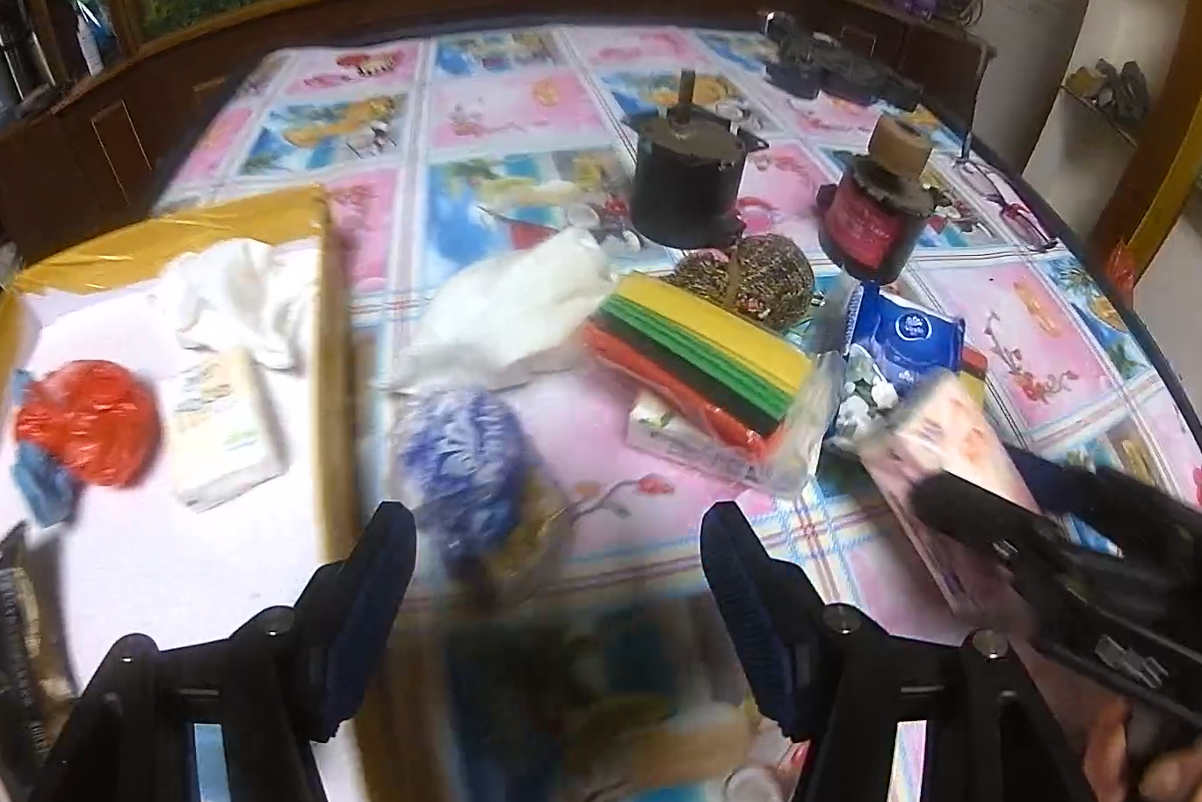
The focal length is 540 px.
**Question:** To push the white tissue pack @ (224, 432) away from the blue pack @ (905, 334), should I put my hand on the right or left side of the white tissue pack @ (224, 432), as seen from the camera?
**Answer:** right

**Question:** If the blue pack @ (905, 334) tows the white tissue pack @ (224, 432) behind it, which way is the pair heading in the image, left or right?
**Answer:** right

